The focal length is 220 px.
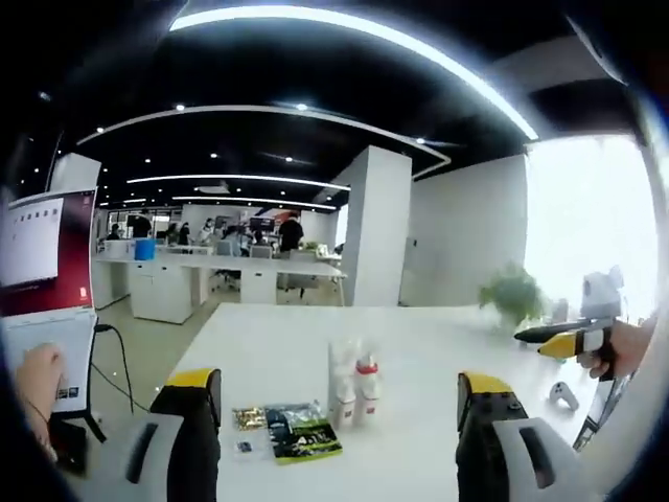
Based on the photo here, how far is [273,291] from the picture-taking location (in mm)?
2423

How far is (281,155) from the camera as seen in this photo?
143.87 inches

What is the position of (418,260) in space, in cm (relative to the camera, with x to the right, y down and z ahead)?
(127.0, -18.9, 349.7)

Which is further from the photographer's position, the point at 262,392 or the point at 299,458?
the point at 262,392

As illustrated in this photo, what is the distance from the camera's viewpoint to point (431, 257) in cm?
324.3

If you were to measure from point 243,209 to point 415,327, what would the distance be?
222.81 inches

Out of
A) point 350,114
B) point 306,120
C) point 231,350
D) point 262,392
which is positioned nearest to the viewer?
point 262,392

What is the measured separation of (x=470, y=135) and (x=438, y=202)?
1258mm

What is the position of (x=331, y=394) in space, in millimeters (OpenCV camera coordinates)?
(-19, 241, 389)

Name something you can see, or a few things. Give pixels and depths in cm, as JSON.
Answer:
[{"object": "red-capped bottle", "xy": [367, 391], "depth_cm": 37.1}]

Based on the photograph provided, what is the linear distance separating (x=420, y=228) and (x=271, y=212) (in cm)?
391.5

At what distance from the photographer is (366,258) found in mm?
2898

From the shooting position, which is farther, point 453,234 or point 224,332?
point 453,234

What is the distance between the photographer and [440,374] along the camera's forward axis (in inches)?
22.86

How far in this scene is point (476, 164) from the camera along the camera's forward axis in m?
2.413

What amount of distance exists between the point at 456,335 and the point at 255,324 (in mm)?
900

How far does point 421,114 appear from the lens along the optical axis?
202.7cm

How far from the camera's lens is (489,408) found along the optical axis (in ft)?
0.205
